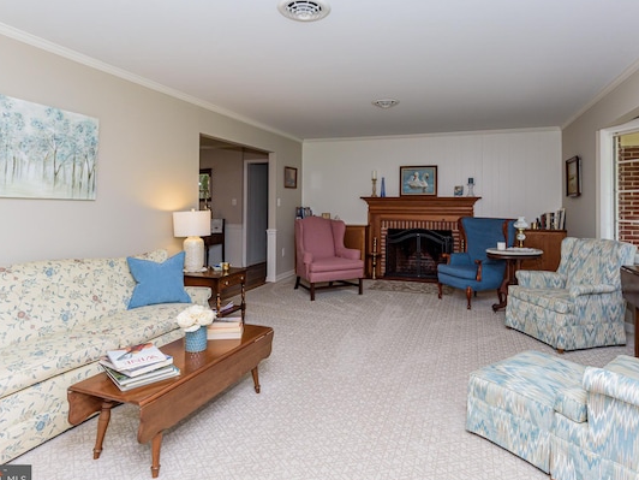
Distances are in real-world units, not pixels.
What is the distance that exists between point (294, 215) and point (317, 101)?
2698mm

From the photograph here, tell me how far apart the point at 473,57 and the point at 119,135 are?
293cm

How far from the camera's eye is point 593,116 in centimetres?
414

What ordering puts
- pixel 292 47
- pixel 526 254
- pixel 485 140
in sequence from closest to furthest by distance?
pixel 292 47
pixel 526 254
pixel 485 140

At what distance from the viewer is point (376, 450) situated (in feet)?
6.46

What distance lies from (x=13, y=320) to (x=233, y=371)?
4.27 feet

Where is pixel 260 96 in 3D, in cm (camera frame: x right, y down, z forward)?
(-61, -146, 417)

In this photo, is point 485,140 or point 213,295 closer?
point 213,295

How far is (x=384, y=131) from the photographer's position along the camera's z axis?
6.01 metres

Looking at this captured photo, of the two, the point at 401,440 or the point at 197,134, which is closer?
the point at 401,440

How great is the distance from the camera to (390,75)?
3.43 metres

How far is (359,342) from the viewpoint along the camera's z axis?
3.52 meters

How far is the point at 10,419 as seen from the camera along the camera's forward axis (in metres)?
1.91

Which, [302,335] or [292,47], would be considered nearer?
[292,47]

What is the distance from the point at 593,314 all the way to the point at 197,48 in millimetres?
3694

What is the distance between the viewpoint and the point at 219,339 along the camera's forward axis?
2458 millimetres

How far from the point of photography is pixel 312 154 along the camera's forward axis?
695cm

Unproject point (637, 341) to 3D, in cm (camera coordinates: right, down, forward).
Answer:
(240, 76, 300)

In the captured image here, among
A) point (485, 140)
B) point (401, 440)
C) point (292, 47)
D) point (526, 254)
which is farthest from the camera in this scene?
point (485, 140)

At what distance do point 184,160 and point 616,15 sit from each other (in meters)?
3.73

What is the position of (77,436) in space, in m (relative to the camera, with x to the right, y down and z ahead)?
(-1.25, 1.01, 2.16)

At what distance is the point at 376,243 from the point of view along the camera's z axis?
21.5 ft

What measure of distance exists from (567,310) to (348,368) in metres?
1.82
